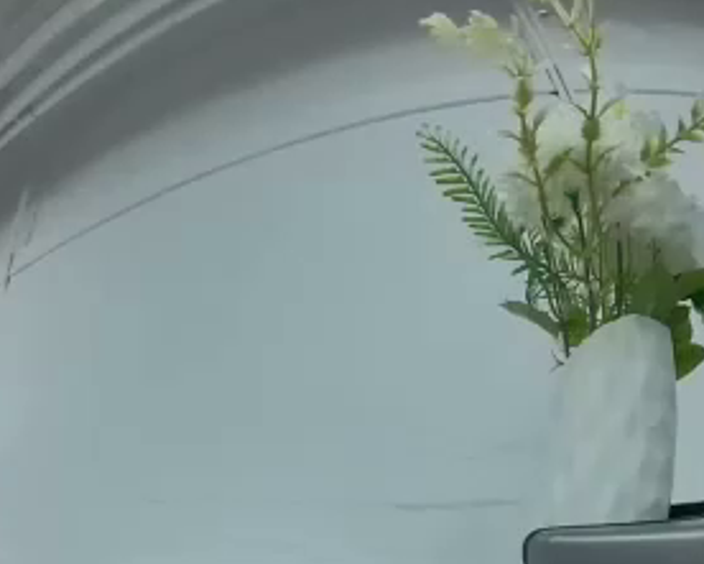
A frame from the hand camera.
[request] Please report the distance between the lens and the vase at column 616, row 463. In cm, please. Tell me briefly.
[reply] The estimated depth of the vase at column 616, row 463 from the camera is 14.1 cm.
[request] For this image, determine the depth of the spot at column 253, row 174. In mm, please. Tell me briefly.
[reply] The distance between the lens and the spot at column 253, row 174 is 1373 mm.
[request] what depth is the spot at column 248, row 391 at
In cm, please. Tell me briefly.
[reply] From the lens, the spot at column 248, row 391 is about 100.8 cm away.
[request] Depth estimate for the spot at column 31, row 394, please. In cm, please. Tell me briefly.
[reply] The estimated depth of the spot at column 31, row 394 from the camera is 139.1 cm.
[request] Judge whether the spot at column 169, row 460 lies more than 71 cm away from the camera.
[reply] Yes
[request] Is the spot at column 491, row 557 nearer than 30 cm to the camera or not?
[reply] No
